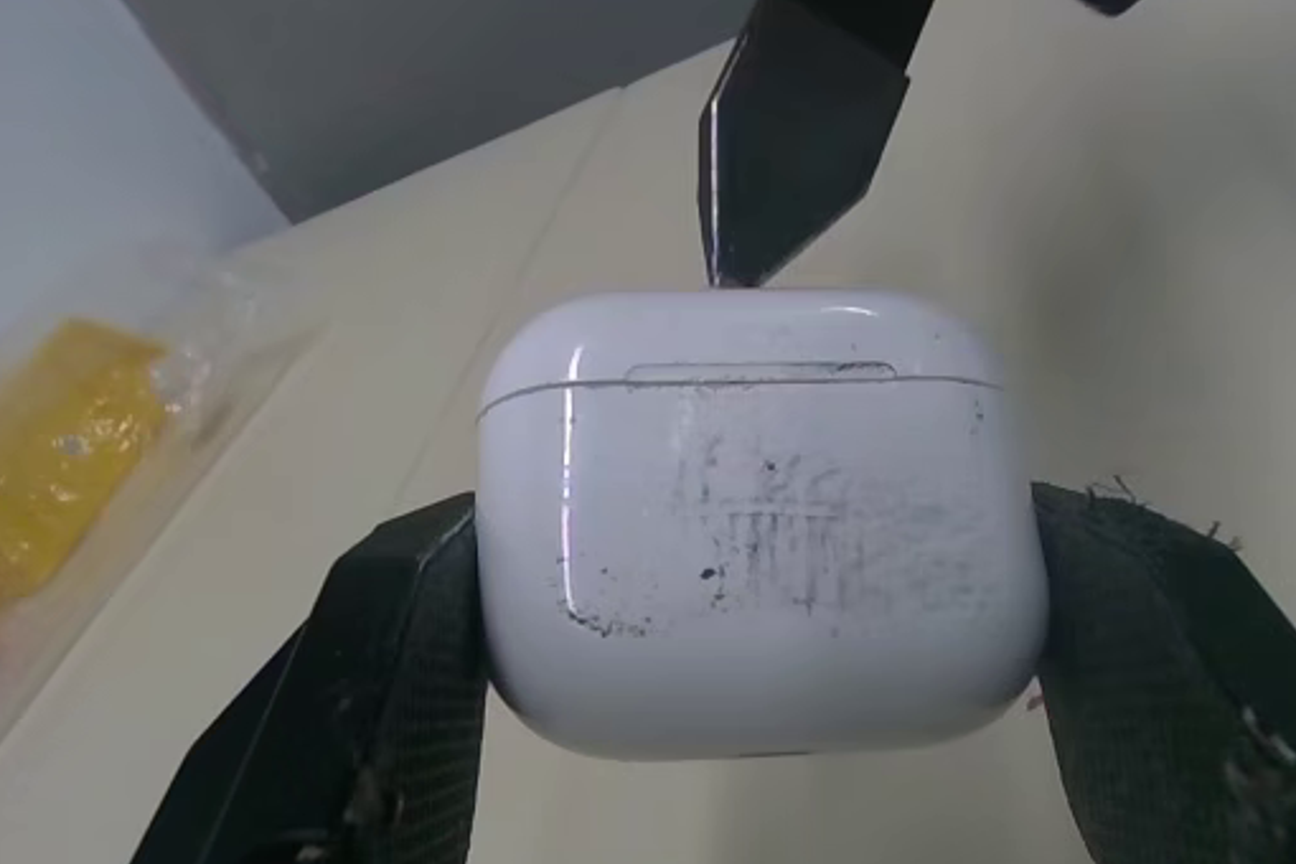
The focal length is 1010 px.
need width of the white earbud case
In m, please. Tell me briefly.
The white earbud case has a width of 0.048 m.

